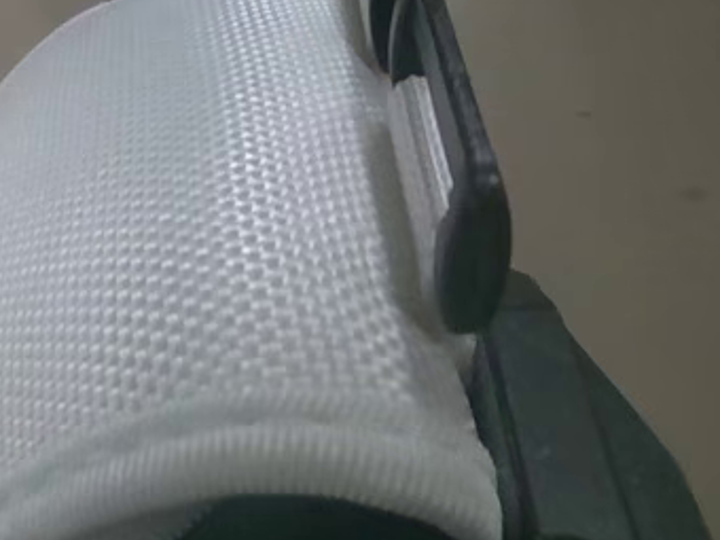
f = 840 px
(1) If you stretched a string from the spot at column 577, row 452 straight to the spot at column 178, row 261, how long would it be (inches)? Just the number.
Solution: 1.3
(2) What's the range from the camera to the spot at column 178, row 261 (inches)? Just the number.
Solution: 2.6
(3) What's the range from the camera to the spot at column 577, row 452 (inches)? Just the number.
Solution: 2.5
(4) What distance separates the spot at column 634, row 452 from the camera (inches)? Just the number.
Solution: 2.5
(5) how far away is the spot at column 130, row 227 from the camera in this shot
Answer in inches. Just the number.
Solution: 2.8
